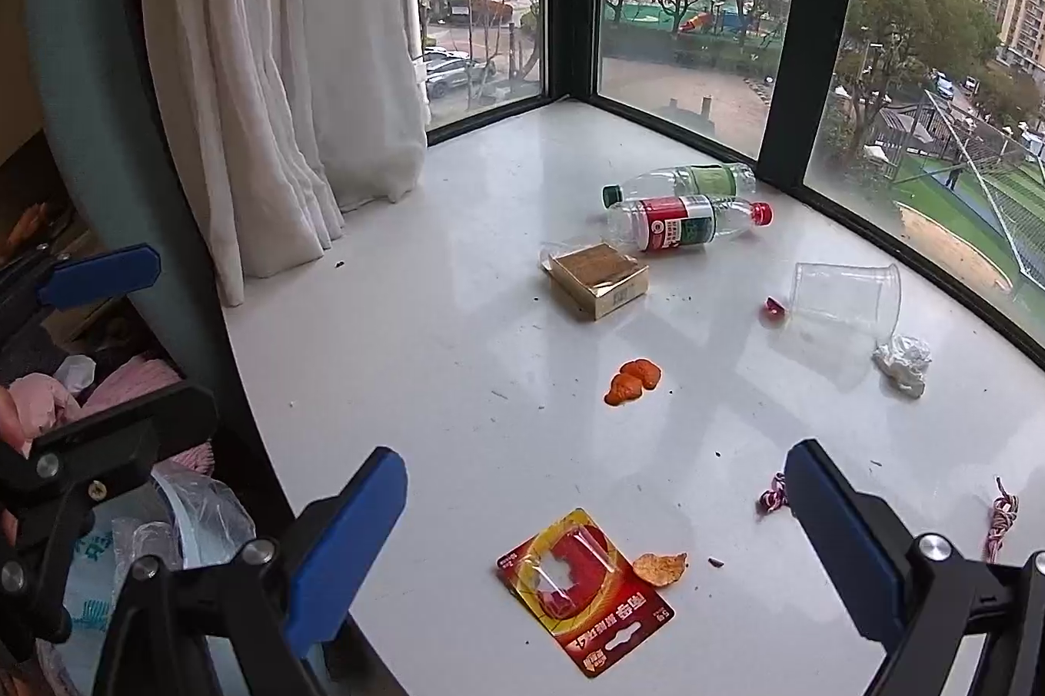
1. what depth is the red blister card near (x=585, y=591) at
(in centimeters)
30.8 centimeters
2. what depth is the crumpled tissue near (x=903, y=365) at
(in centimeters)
44.0 centimeters
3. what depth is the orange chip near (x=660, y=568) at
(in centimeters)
32.2 centimeters
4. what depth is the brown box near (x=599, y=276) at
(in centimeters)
50.0 centimeters
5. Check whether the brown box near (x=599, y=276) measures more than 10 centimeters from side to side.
No
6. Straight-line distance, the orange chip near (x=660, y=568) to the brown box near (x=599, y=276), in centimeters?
30.0 centimeters
